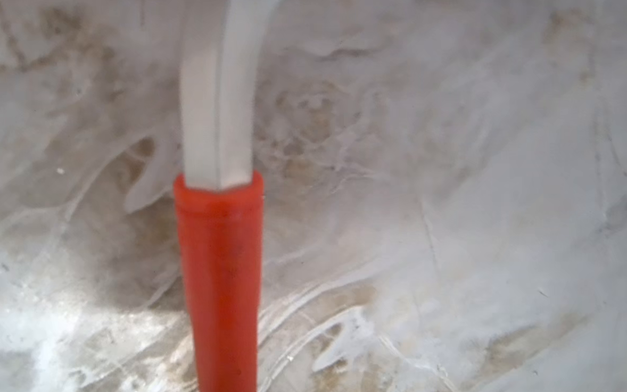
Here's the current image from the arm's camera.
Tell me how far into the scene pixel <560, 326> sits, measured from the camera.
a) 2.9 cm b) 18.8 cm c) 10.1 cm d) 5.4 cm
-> b
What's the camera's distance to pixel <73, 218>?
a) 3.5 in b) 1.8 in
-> a
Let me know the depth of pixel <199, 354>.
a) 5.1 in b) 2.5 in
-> b
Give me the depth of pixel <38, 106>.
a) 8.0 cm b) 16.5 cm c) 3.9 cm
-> a
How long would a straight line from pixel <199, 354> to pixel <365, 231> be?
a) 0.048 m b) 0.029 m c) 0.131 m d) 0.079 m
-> d
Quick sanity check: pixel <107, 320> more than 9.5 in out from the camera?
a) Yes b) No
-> b
